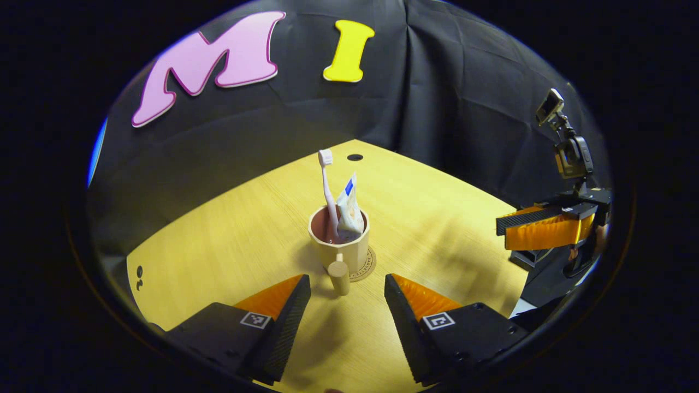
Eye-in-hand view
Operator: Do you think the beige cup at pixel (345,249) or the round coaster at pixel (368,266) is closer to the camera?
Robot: beige cup
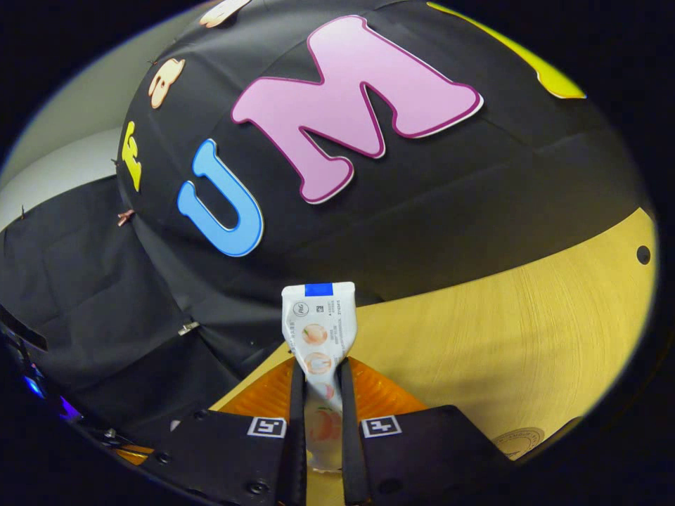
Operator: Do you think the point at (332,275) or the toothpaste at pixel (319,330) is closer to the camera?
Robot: toothpaste at pixel (319,330)
